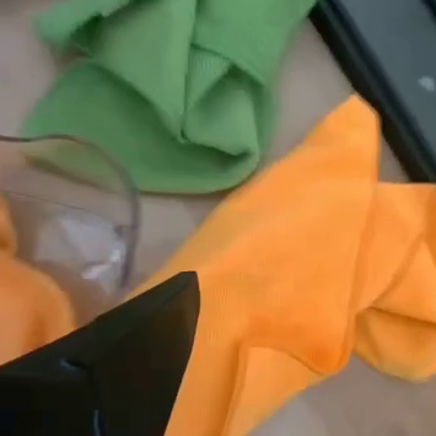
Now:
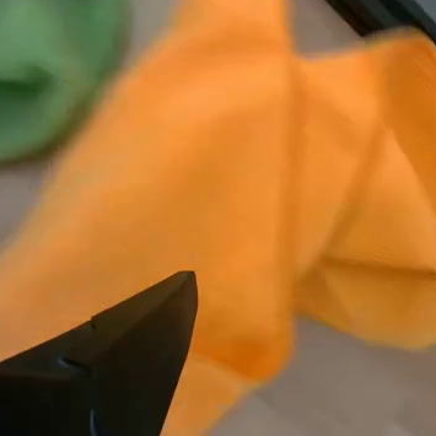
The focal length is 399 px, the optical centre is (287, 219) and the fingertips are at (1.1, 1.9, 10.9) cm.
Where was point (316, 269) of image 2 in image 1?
[363, 314]
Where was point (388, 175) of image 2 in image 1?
[421, 264]
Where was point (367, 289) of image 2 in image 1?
[395, 331]
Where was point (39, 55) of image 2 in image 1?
[247, 142]
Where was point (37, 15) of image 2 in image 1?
[248, 118]
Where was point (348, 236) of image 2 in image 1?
[389, 296]
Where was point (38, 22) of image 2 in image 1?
[248, 122]
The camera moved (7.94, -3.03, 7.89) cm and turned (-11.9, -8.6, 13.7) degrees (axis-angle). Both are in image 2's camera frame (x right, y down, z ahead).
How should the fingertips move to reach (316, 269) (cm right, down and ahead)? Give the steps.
Same point in image 1: (363, 314)
Lens distortion: small
With the camera's turn undone = (363, 314) rotated by (11.9, 8.6, -13.7) degrees = (436, 204)
Disparity in x = 436 − 316 = 120 px
Pixels from centre = 436 − 287 = 149 px
Depth = (focal length × move right − pixels from centre × move ahead) ÷ disparity = (399 × 7.94 − 149 × 7.89) ÷ 120 = (3168.06 − 1175.61) ÷ 120 = 1992.45 ÷ 120 = 16.6 cm
Right of the camera = (x − centre x) × depth ÷ focal length = (316 − 287) × 16.6 ÷ 399 = 1.2 cm
Down from the camera = (y − centre y) × depth ÷ focal length = (269 − 219) × 16.6 ÷ 399 = 2.1 cm
From the fingertips = (right, down, depth) − fingertips = (1.2, 2.1, 16.6) − (1.1, 1.9, 10.9) = (0.1, 0.2, 5.7) cm
Would closing now pinch that exact spot? no
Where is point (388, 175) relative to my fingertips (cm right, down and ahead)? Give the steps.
Same point in image 1: (421, 264)
Lens distortion: small
With the camera's turn undone = (421, 264) rotated by (11.9, 8.6, -13.7) degrees = (490, 139)
Disparity in x = 490 − 388 = 102 px
Pixels from centre = 490 − 287 = 203 px
Depth = (focal length × move right − pixels from centre × move ahead) ÷ disparity = (399 × 7.94 − 203 × 7.89) ÷ 102 = (3168.06 − 1601.67) ÷ 102 = 1566.39 ÷ 102 = 15.4 cm
Right of the camera = (x − centre x) × depth ÷ focal length = (388 − 287) × 15.4 ÷ 399 = 3.9 cm
Down from the camera = (y − centre y) × depth ÷ focal length = (175 − 219) × 15.4 ÷ 399 = -1.7 cm
From the fingertips = (right, down, depth) − fingertips = (3.9, -1.7, 15.4) − (1.1, 1.9, 10.9) = (2.8, -3.6, 4.5) cm
Would closing now pinch that exact spot? no
